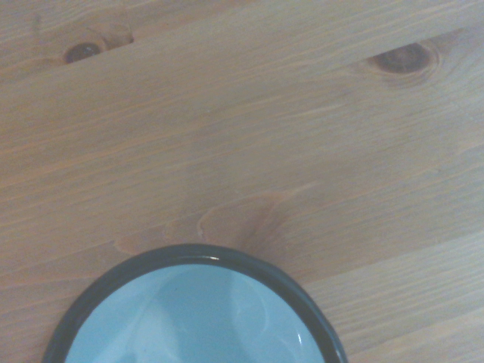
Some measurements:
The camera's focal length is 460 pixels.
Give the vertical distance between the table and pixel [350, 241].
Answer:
0.000m
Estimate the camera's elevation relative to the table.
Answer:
0.213m
